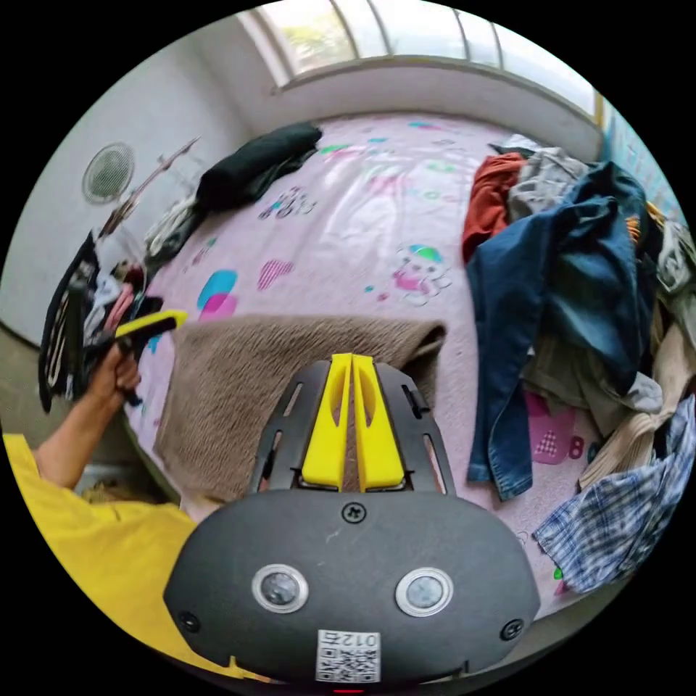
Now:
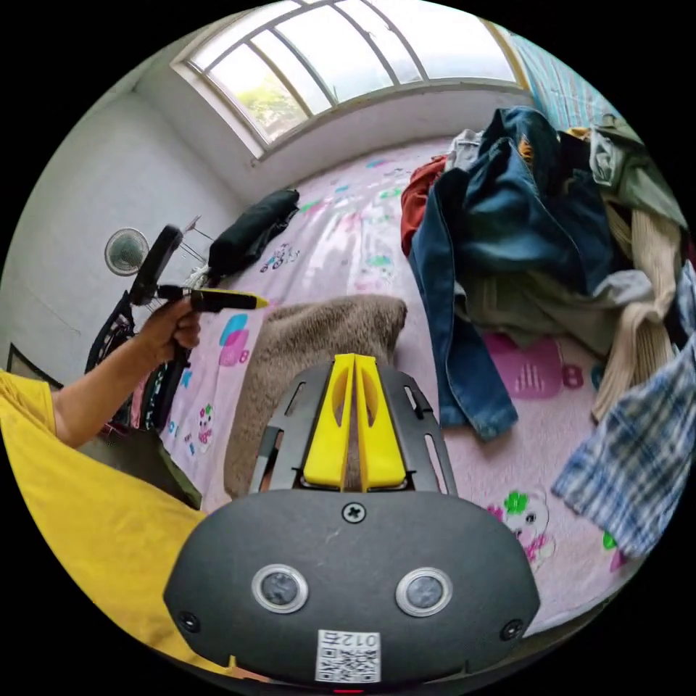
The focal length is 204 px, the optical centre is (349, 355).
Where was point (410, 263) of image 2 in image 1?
[468, 274]
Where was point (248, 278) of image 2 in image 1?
[242, 222]
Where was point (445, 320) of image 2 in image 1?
[506, 377]
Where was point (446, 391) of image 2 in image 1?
[483, 448]
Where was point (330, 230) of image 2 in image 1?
[358, 188]
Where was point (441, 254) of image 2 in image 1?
[529, 302]
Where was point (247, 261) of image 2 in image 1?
[245, 199]
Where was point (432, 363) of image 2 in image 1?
[473, 412]
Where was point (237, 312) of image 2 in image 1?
[223, 266]
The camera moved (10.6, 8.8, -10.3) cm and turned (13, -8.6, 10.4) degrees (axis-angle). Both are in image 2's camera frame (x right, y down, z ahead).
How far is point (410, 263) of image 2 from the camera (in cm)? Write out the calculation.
Match in image 1: (468, 274)
Lens distortion: too large to triangulate
Depth by eye ≈ 42.7 cm
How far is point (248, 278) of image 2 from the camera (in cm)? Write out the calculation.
Match in image 1: (242, 222)
Lens distortion: too large to triangulate
Depth by eye ≈ 81.0 cm
